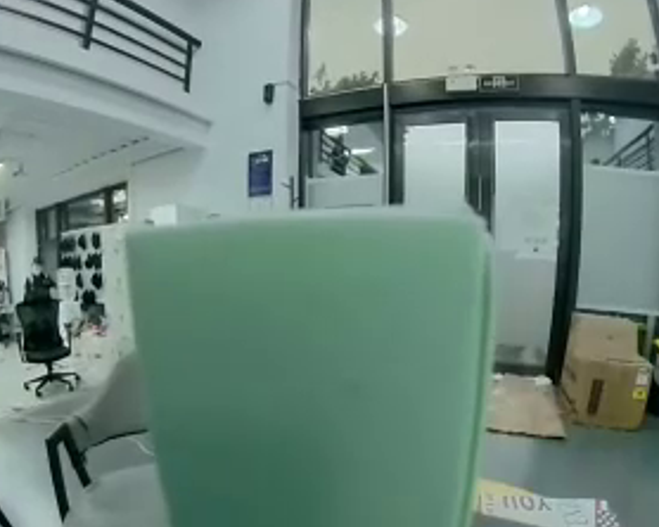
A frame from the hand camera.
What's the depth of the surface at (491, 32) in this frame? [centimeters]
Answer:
I'd estimate 285cm.
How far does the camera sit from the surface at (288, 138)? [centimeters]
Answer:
338cm from the camera.
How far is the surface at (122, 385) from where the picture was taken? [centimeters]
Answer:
Maybe 96cm.
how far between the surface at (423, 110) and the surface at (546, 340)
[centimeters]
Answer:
Roughly 224cm in a straight line.
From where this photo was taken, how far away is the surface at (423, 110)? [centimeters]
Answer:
Depth: 309cm.
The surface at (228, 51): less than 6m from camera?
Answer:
Yep
